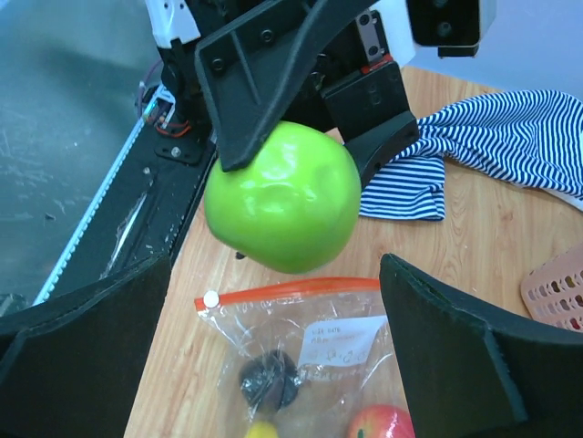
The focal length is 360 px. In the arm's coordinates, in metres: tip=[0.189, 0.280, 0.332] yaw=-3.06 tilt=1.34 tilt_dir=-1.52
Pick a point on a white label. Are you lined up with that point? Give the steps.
White label: at (334, 342)
Going straight down, the gripper lands at: (270, 273)
Offset right in the image ≈ 0.083 m
Offset up in the image ≈ 0.000 m
Image right, in the arm's axes = (cos(yaw), sin(yaw)) = (cos(-3.06), sin(-3.06)) = (-0.997, -0.082)
Image up, in the arm's axes = (-sin(yaw), cos(yaw)) = (0.082, -0.997)
Move = offset right × image right + offset up × image up = 0.083 × (-0.997, -0.082) + 0.000 × (0.082, -0.997) = (-0.083, -0.007) m
Goal = tip + move = (0.189, 0.280) + (-0.083, -0.007) = (0.106, 0.273) m
Length of the move = √((-0.083)² + (-0.007)²) = 0.083 m
Lined up (within 0.02 m)? 0.083 ≥ 0.02, so no
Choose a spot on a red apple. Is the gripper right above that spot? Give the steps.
Red apple: at (377, 420)
Going straight down, the gripper lands at: (270, 273)
Offset right in the image ≈ 0.130 m
Offset up in the image ≈ -0.072 m
Image right, in the arm's axes = (cos(yaw), sin(yaw)) = (cos(-3.06), sin(-3.06)) = (-0.997, -0.082)
Image up, in the arm's axes = (-sin(yaw), cos(yaw)) = (0.082, -0.997)
Move = offset right × image right + offset up × image up = 0.130 × (-0.997, -0.082) + (-0.072) × (0.082, -0.997) = (-0.136, 0.061) m
Goal = tip + move = (0.189, 0.280) + (-0.136, 0.061) = (0.053, 0.341) m
Length of the move = √((-0.136)² + 0.061²) = 0.149 m
Lined up (within 0.02 m)? 0.149 ≥ 0.02, so no
